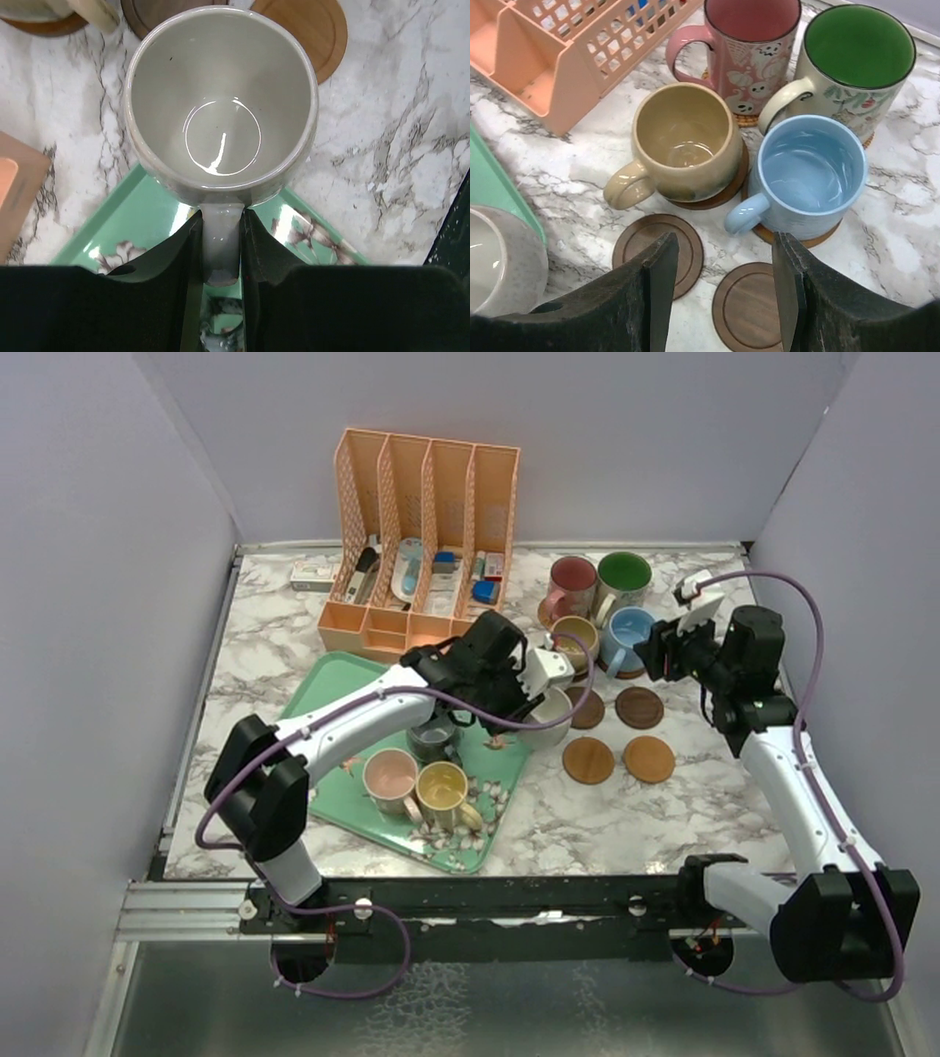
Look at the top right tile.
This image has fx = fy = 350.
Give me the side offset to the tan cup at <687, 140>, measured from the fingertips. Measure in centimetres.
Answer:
The lateral shift required before the jaws line up with the tan cup at <687, 140> is 4.6 centimetres to the left.
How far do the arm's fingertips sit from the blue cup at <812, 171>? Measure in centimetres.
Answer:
Distance from the claw tips to the blue cup at <812, 171> is estimated at 24.1 centimetres.
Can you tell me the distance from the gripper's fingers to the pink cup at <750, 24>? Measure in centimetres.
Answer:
Distance from the fingertips to the pink cup at <750, 24>: 26.7 centimetres.
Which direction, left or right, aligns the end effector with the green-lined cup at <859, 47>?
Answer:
With the gripper as reference, the green-lined cup at <859, 47> sits to the right.
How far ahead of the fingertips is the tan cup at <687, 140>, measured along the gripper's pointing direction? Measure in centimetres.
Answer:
Measured along the approach axis, the fingertips are short of the tan cup at <687, 140> by 19.8 centimetres.
